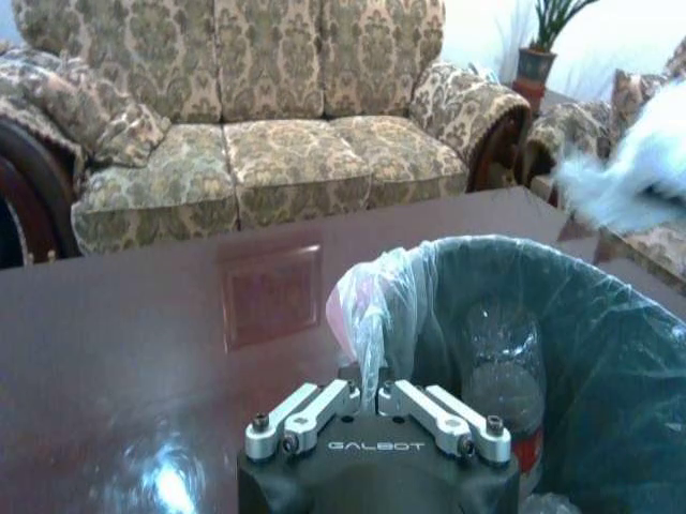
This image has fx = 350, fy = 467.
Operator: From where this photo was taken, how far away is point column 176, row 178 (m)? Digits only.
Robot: 1.25
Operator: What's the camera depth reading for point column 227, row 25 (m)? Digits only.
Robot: 1.62
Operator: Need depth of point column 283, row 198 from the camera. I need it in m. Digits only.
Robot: 1.35
